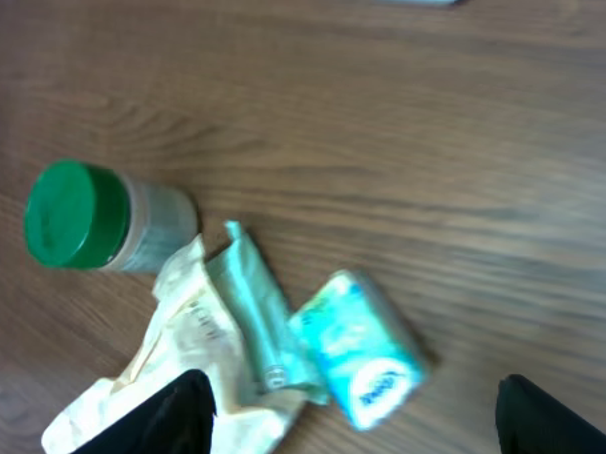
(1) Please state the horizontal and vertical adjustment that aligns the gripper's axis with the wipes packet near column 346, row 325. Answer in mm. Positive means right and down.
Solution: -10, 69
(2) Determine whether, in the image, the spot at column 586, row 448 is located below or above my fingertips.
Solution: below
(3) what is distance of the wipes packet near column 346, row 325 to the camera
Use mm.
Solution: 232
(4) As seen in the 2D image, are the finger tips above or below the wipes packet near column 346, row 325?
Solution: below
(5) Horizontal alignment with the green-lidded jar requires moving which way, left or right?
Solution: left
